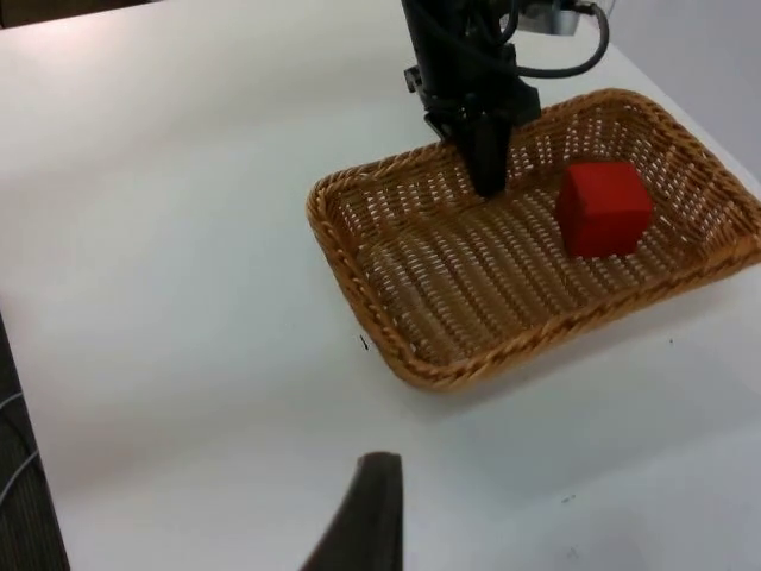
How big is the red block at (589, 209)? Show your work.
Actual size ≈ 8.1 cm
Edges: (555, 209), (652, 209)
Size in pixels = 652 − 555 = 97 px
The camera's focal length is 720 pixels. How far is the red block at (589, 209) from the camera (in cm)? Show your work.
Distance from the camera = focal length × actual size / size in pixels = 720 × 8.1 / 97 = 60.1 cm
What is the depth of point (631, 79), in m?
0.810
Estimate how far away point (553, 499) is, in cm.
50.6
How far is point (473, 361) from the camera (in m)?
0.492
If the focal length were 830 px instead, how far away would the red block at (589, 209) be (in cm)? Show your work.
Distance from the camera = focal length × actual size / size in pixels = 830 × 8.1 / 97 = 69.3 cm
